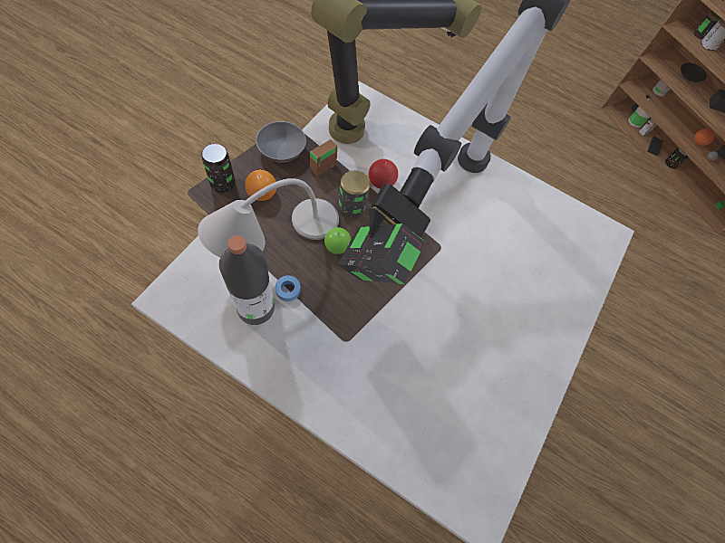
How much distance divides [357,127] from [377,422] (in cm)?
80.6

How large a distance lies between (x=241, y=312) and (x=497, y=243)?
26.96 inches

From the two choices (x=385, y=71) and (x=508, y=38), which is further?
(x=385, y=71)

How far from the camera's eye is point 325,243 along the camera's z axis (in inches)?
45.19

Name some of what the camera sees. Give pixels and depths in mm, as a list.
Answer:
- jar [218, 167]: 1132 mm
- box [382, 253]: 832 mm

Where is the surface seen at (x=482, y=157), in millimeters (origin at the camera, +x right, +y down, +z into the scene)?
(337, -322, 1306)

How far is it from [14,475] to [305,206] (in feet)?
4.433

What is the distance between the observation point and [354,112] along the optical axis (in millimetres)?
1231

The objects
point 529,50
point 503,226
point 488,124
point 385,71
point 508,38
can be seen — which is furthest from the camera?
point 385,71

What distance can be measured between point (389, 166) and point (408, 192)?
1.081ft

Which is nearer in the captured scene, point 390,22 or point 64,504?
point 390,22

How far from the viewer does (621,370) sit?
1904 millimetres

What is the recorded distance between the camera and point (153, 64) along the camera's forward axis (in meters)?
2.391

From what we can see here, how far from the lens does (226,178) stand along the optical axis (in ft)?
3.862

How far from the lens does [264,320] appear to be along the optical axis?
3.526 feet

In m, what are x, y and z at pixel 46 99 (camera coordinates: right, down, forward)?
(-1.513, -0.827, 2.229)

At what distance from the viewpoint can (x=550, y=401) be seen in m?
1.068

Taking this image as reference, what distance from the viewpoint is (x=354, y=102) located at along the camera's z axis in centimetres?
122.6
